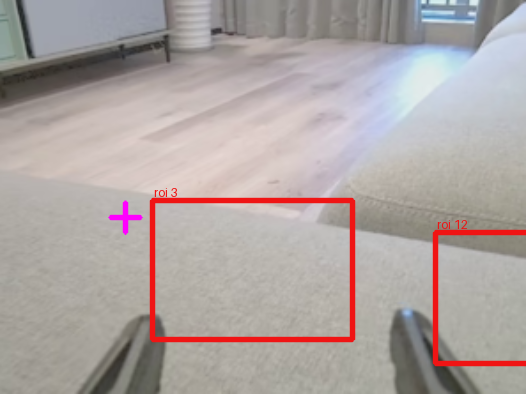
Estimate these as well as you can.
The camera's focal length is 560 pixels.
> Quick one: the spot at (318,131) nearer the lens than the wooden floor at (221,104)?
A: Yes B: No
A
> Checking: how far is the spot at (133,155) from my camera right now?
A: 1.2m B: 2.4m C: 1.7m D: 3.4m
C
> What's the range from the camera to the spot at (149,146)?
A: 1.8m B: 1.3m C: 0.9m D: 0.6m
A
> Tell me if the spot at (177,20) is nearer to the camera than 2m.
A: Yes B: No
B
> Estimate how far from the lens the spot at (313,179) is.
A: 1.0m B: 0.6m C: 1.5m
C
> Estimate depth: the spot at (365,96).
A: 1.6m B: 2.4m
B
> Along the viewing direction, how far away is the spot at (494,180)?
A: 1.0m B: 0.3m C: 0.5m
C
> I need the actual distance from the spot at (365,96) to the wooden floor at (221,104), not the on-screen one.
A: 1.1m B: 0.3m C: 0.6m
C
